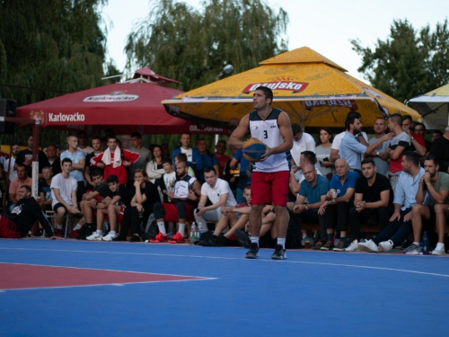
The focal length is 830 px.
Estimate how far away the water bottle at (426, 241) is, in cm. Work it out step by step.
Edge pixels: (425, 231), (425, 254)
Actual span ≈ 36.4 cm
Span in pixels = 254 − 231 = 23 px
Distance from the camera = focal length × actual span / span in pixels = 830 × 36.4 / 23 = 1313.6 cm
